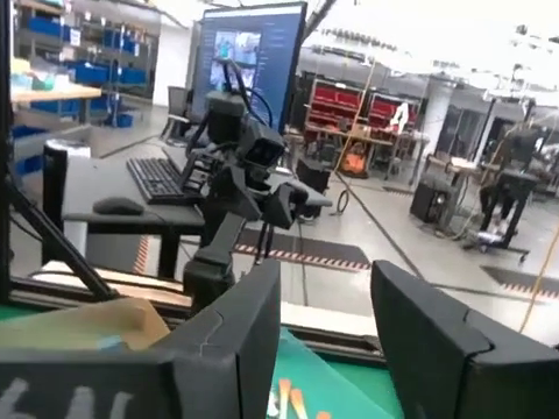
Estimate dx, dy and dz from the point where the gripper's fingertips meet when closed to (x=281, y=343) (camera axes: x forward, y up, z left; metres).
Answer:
(0.553, -0.218, 0.011)

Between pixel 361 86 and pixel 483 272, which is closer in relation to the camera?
pixel 483 272

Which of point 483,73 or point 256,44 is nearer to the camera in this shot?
point 256,44

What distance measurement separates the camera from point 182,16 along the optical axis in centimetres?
454.0

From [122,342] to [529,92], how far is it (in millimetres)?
5587

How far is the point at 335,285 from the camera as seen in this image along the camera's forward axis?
276.5cm

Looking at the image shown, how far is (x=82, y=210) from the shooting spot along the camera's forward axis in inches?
37.14

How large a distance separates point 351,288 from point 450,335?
2827mm

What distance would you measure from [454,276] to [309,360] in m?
3.14

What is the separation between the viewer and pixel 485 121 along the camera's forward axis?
4900 millimetres

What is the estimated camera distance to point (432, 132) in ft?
16.75

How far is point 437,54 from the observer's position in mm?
4754

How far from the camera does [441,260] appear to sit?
11.951 ft

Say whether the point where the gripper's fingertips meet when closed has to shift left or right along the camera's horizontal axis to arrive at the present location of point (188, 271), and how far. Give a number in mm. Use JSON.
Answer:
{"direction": "left", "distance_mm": 173}

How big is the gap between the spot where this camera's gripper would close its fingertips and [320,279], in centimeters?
277.2

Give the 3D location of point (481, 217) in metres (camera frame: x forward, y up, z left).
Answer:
(4.497, -0.092, -2.469)

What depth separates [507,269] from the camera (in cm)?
374.2

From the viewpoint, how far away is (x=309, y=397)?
1.965 feet

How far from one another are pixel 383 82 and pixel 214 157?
16.170ft

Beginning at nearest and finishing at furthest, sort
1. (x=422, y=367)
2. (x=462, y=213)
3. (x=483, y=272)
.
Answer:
(x=422, y=367) → (x=483, y=272) → (x=462, y=213)

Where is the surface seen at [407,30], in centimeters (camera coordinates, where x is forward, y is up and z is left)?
(466.8, 224.8, -160.6)

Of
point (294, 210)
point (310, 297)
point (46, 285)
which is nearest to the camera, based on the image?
point (294, 210)

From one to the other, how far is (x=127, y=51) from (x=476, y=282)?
4.67 m

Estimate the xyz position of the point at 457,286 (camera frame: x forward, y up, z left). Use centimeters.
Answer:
(314.6, -66.0, -151.6)

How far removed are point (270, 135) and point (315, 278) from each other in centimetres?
238.7

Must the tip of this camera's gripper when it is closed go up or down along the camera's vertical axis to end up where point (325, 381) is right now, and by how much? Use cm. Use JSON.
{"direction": "down", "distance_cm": 25.9}
